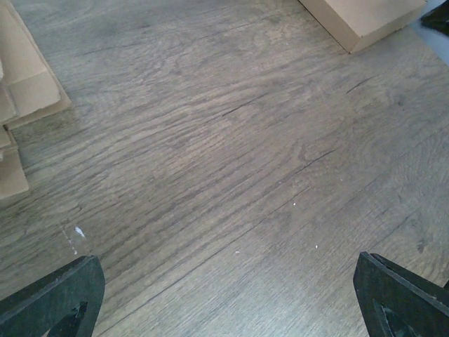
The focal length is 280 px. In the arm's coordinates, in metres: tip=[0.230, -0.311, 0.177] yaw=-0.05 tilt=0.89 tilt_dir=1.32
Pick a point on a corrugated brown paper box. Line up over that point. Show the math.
Corrugated brown paper box: pixel (358, 24)
Going straight down, the gripper lands at: (183, 287)
Gap right in the image ≈ 0.228 m
Gap up in the image ≈ 0.354 m
Image right, in the arm's axes = (cos(yaw), sin(yaw)) = (cos(-0.05), sin(-0.05)) = (0.999, -0.050)
Image up, in the arm's axes = (-sin(yaw), cos(yaw)) = (0.050, 0.999)
Move = gap right × image right + gap up × image up = 0.228 × (0.999, -0.050) + 0.354 × (0.050, 0.999) = (0.245, 0.342) m
New position = tip + move = (0.230, -0.311) + (0.245, 0.342) = (0.475, 0.031) m
Length of the move = √(0.245² + 0.342²) = 0.421 m
Already lined up (within 0.02 m)? 0.421 ≥ 0.02, so no
